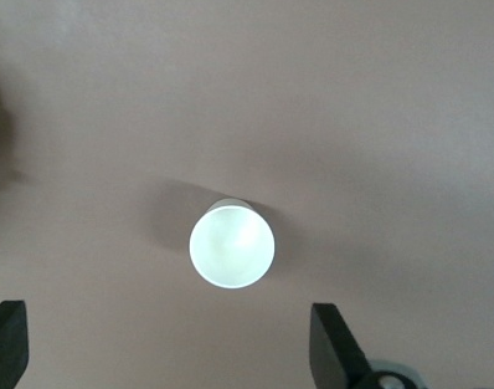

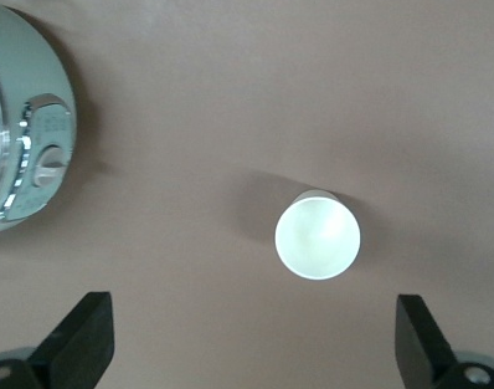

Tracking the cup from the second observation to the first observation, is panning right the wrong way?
yes
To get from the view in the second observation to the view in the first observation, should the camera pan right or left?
right
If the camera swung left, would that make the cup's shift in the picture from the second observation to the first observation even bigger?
no
